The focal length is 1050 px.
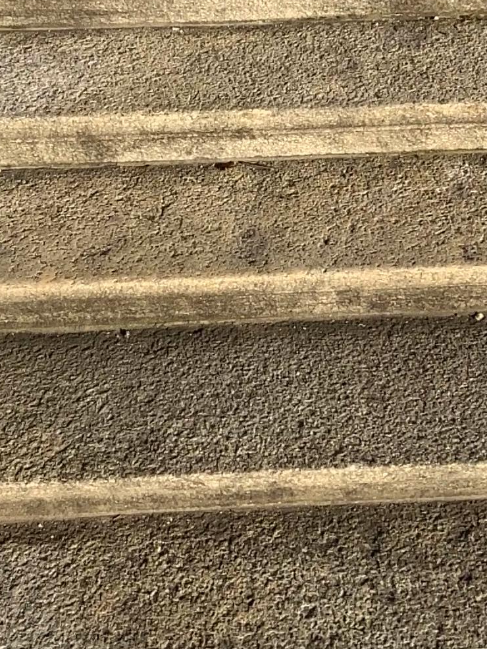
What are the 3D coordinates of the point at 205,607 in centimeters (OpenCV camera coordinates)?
(-6, 42, 161)

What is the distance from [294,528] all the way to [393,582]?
0.58 ft

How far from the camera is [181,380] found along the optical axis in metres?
1.76

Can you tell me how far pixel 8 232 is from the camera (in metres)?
1.82

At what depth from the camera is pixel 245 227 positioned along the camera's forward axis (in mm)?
1846

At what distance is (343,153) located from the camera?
1.97 meters

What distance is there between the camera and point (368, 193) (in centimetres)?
193

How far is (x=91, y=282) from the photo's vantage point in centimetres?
176

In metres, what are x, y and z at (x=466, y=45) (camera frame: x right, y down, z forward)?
(0.45, -0.56, 2.07)

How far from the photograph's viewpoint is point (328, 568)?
65.5 inches

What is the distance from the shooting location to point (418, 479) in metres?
1.67

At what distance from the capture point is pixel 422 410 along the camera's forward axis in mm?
1728

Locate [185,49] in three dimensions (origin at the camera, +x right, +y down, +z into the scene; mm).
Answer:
(-114, -544, 2035)

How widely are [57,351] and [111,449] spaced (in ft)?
0.83
